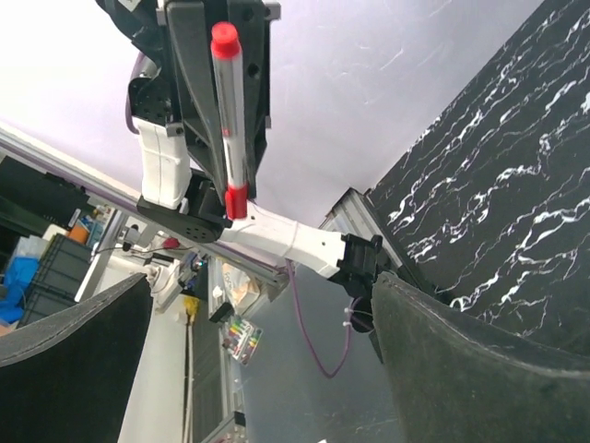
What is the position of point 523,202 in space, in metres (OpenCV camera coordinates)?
(0.337, -0.028, 0.614)

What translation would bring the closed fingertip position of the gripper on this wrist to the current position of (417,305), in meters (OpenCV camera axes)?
(0.051, 0.003, -0.039)

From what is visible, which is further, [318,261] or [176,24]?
[318,261]

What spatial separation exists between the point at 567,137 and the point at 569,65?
0.144 m

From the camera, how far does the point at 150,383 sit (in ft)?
8.652

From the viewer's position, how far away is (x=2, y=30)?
64.9cm

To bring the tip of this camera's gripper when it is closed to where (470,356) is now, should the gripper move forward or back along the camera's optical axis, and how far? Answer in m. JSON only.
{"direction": "back", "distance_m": 0.069}

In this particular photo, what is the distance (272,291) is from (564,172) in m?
0.691

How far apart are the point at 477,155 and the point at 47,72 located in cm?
78.8

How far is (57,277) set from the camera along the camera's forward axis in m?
2.685

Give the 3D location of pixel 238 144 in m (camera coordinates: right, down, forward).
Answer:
(-0.028, -0.037, 0.193)

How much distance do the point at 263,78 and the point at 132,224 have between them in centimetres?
94.1

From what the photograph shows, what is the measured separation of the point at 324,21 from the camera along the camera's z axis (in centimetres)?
76.3

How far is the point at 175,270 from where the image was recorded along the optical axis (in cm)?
157.4

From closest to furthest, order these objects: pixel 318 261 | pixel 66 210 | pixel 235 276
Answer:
pixel 318 261 → pixel 66 210 → pixel 235 276

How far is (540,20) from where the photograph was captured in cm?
76.0

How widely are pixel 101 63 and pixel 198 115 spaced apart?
0.567 m

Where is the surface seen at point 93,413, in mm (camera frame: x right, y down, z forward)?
(-49, 46, 92)

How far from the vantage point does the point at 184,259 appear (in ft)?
5.073

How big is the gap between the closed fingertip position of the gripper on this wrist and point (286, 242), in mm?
472

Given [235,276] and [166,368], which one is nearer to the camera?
[235,276]

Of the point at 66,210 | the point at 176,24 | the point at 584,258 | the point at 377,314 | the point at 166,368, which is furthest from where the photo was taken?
the point at 166,368

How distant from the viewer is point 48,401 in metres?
0.072

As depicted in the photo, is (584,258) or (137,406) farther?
(137,406)

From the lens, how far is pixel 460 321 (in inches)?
3.85

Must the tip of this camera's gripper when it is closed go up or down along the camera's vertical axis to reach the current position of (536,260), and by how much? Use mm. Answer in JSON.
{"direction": "down", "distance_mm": 34}

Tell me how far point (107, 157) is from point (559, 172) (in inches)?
31.31
